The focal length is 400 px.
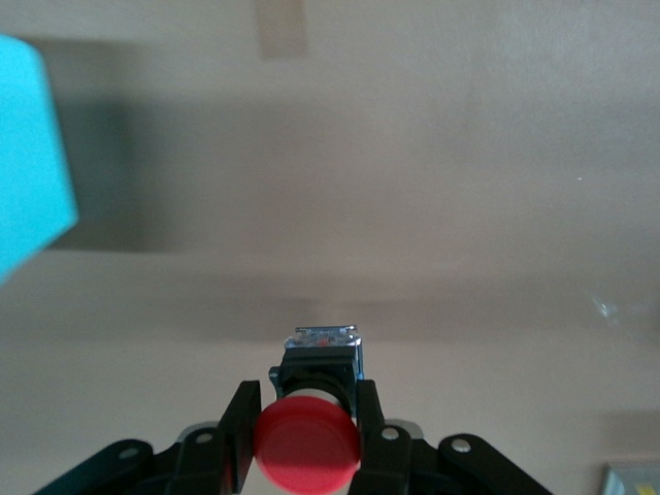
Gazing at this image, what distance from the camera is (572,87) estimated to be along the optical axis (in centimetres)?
19.8

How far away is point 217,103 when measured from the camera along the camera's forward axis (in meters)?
0.203

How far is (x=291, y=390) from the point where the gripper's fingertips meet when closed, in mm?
12

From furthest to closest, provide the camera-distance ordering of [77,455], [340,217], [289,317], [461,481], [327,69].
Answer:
[77,455] > [289,317] > [340,217] > [327,69] > [461,481]

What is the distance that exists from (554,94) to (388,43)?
87mm

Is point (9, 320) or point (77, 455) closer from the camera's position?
point (9, 320)

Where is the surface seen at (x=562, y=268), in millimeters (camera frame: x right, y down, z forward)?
(136, 10, 235)

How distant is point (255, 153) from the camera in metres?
0.212

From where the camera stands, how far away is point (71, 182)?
8.64 inches

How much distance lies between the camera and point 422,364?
263 millimetres

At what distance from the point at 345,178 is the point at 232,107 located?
69 mm

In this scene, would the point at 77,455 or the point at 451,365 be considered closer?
the point at 451,365

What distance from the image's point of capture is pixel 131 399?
27.8 cm

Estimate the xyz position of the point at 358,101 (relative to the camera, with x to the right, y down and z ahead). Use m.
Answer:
(0.013, -0.076, 0.202)

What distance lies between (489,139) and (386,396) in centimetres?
17.7

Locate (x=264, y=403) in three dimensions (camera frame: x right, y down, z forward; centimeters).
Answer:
(-4.7, 10.3, 27.0)

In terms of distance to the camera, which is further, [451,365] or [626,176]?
[451,365]

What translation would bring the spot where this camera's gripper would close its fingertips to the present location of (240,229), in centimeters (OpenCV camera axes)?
(-4.3, -7.5, 6.5)

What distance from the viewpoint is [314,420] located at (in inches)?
5.24

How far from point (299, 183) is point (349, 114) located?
1.74 inches

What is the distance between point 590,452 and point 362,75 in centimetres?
30.7

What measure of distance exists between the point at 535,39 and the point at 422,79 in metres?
0.056

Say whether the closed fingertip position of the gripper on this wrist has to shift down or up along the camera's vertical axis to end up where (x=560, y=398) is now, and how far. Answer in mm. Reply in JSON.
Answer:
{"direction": "down", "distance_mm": 39}

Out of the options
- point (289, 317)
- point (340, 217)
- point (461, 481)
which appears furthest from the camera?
point (289, 317)

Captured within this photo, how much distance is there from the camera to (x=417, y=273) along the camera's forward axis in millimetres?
238

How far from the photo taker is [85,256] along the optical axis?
23.6 cm

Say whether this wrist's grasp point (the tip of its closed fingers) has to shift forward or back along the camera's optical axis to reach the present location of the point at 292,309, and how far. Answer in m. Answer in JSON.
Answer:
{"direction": "forward", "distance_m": 0.084}
